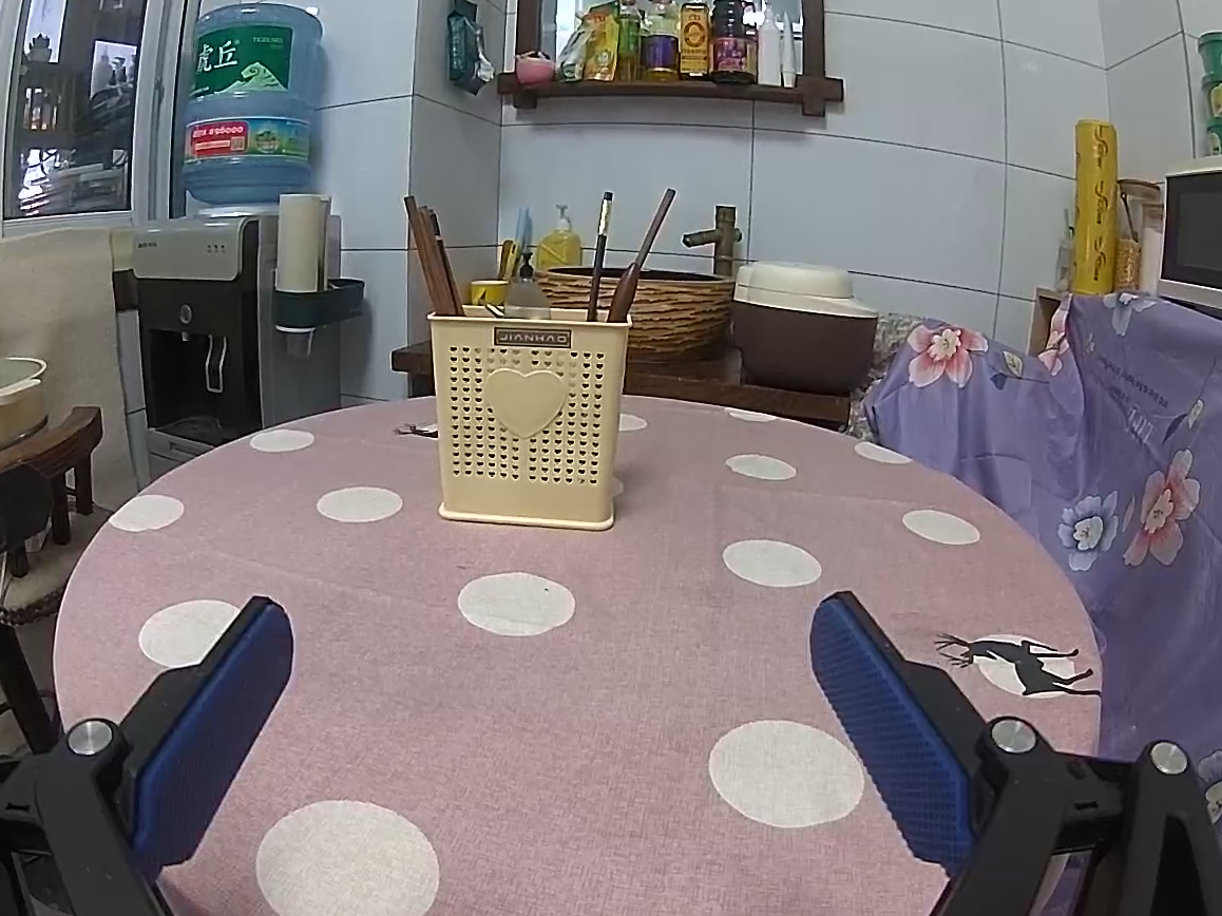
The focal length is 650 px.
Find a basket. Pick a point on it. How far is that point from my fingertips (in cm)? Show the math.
Where the fingertips would meet: pixel (556, 593), depth ≈ 12.9 cm
Basket: pixel (530, 393), depth ≈ 45.9 cm
Ahead = object depth - fingertip depth = 45.9 - 12.9 = 33.0 cm
Right of the fingertips ≈ -1.6 cm
Down from the fingertips ≈ -5.2 cm
Distance = √(ahead² + right² + down²) = √(33.0² + (-1.6)² + (-5.2)²) = 33.4 cm
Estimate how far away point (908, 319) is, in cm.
109.0
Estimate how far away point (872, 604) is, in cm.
37.4
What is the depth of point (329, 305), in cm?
107.7
